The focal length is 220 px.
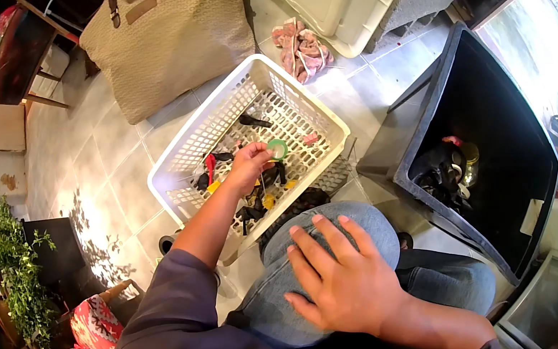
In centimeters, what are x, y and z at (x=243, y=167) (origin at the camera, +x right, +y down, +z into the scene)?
(-8.0, -1.6, 49.5)

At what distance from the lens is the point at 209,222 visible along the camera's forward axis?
1.346 feet

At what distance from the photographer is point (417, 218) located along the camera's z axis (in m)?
0.65

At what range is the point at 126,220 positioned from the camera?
0.82 m

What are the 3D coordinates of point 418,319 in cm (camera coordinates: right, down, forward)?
(16.1, 17.2, 17.8)

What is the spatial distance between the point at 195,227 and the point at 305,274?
0.26 meters

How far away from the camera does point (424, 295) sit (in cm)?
27.4

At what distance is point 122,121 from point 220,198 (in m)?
0.77

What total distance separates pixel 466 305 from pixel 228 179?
531 mm

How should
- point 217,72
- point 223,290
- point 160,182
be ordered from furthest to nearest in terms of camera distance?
point 223,290
point 217,72
point 160,182

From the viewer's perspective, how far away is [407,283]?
1.038 ft

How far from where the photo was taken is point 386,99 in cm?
66.6

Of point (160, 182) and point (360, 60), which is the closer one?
point (160, 182)

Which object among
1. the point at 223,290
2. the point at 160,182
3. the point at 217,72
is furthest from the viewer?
the point at 223,290

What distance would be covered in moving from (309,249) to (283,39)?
0.69 m

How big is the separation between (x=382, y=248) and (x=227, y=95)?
51.1 cm

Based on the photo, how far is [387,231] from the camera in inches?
9.77

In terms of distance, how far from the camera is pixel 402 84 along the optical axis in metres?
0.65

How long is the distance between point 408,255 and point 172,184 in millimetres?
718

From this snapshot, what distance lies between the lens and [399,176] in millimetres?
252

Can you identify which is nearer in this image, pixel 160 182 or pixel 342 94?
pixel 160 182

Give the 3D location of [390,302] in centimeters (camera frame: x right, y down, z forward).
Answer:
(12.1, 14.2, 19.0)
